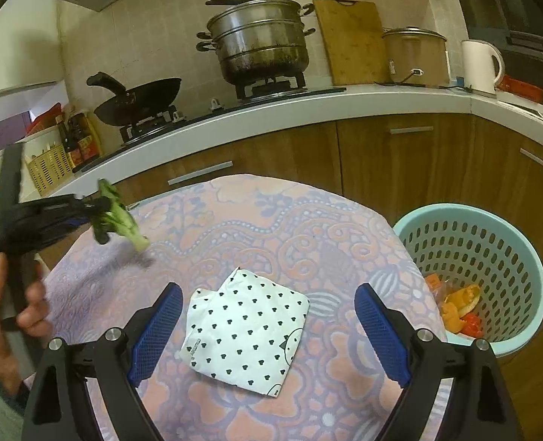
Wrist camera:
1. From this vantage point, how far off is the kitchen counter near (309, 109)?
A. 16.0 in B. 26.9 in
A. 16.0 in
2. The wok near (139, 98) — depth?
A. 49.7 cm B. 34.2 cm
A. 49.7 cm
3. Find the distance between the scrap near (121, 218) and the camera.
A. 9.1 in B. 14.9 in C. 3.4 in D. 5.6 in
A. 9.1 in
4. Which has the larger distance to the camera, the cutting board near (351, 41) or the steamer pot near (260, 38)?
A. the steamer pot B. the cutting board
B. the cutting board
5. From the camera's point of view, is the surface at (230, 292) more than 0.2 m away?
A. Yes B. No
B. No
